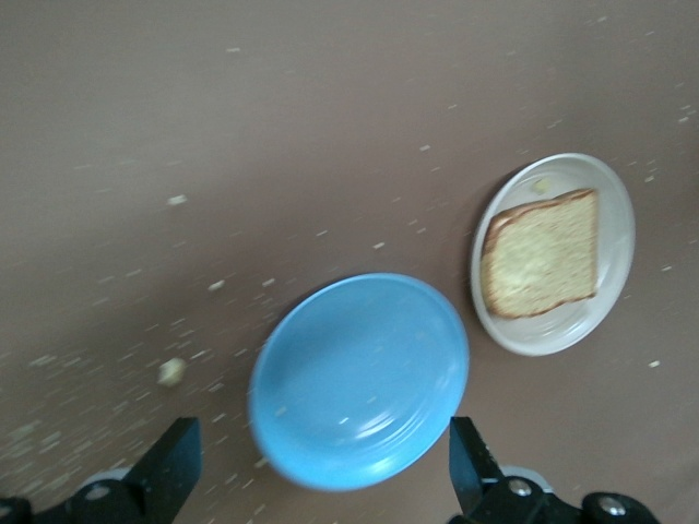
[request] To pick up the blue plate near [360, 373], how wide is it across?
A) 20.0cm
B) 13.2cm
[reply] A)
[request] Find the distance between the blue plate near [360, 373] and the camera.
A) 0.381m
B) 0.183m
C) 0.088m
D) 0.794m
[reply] A)
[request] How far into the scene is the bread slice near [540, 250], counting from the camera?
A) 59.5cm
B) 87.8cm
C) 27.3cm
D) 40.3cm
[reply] D)
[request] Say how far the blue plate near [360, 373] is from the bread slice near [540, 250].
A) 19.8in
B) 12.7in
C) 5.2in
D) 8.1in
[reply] D)
